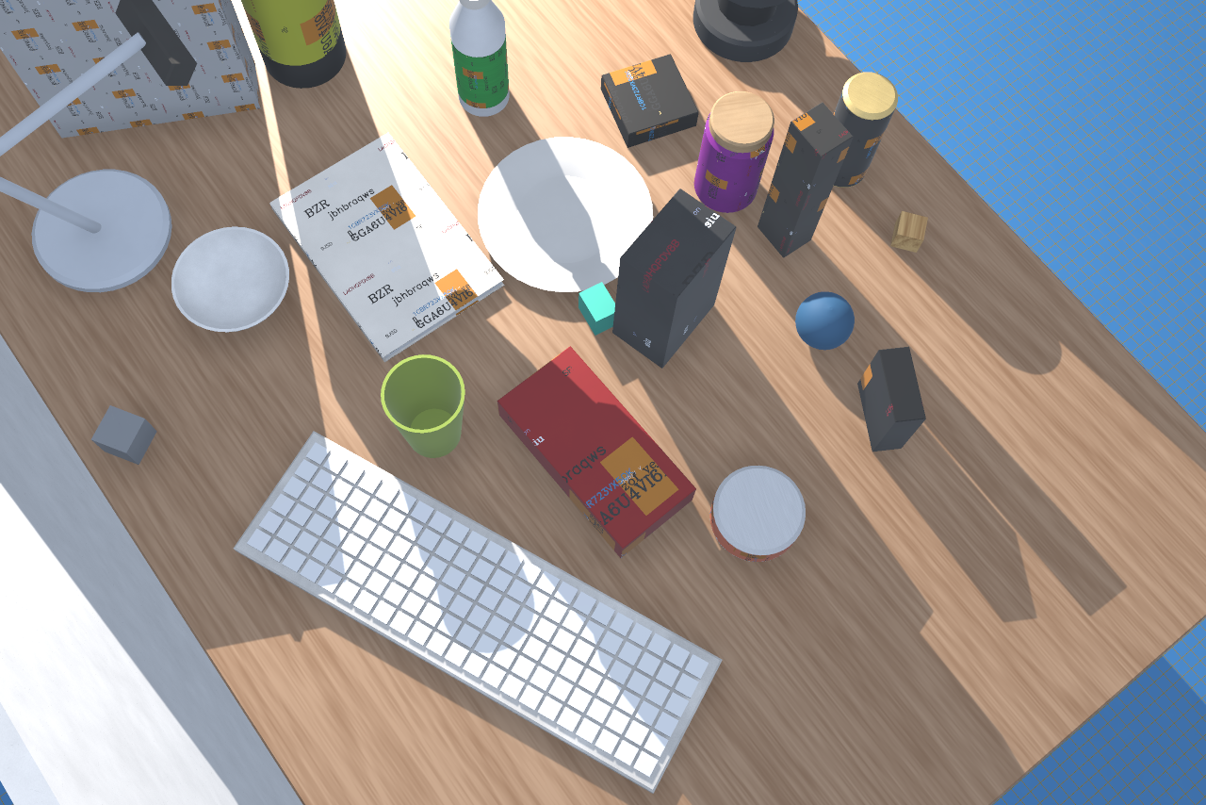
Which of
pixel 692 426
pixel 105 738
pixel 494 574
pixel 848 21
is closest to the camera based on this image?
pixel 105 738

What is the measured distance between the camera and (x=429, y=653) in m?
1.087

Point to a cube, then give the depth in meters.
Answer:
[909, 231], 1.236 meters

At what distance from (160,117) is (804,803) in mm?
923

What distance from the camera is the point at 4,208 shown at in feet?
4.068

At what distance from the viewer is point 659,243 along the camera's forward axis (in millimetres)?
1068

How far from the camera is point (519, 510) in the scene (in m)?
1.150

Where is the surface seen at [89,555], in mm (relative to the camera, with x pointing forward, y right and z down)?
(1215, -508, 151)

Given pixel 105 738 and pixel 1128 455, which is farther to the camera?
pixel 1128 455

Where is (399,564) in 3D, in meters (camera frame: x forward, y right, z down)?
(1.111, -0.184, 0.146)

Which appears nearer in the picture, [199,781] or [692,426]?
[199,781]

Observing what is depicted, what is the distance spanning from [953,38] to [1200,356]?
75.7 centimetres

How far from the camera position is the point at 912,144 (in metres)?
1.304

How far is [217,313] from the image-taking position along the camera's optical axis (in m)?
1.204

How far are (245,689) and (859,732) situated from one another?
54.4 centimetres

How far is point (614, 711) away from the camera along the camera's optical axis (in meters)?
1.073

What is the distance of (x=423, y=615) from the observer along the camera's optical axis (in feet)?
3.596

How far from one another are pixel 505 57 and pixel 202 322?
0.397m
